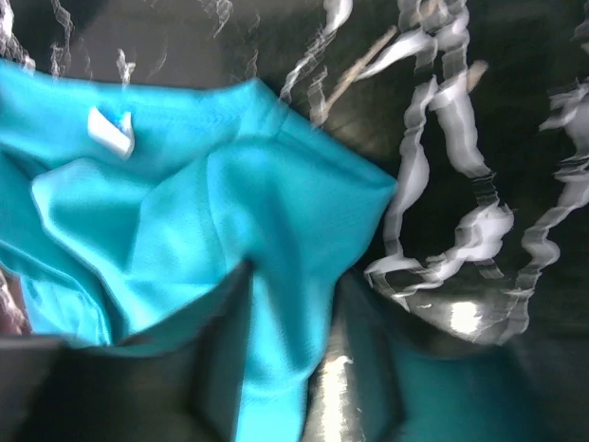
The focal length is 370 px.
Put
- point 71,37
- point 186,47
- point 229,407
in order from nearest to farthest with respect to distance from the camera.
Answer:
point 229,407 → point 186,47 → point 71,37

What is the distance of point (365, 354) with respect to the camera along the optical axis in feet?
0.284

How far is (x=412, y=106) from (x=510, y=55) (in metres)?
0.029

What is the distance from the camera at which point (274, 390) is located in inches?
6.08

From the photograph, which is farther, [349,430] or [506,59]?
[349,430]

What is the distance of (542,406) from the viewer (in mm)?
30

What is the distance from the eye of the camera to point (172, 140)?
0.160 m

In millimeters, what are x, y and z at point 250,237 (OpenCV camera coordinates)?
(-16, 6, 135)

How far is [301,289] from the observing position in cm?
14.0

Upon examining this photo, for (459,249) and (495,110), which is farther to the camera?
(459,249)

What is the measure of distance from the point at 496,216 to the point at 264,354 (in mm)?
99

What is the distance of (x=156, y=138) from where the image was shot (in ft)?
0.534

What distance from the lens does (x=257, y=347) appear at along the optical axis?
0.146 m

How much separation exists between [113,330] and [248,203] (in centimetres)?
12.4

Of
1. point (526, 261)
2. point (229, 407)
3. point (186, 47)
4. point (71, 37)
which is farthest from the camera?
point (71, 37)

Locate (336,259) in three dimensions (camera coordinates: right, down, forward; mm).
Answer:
(15, 14, 135)

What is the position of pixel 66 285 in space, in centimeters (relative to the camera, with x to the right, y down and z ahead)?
(-12.5, 3.5, 20.4)

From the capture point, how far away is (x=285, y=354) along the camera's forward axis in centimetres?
14.5

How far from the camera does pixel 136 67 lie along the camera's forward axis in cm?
16.2

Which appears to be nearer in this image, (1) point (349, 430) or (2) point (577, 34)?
(2) point (577, 34)

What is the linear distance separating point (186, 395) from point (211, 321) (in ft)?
0.094

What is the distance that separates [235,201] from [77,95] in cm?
10.6

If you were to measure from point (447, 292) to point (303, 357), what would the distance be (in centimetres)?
6.1
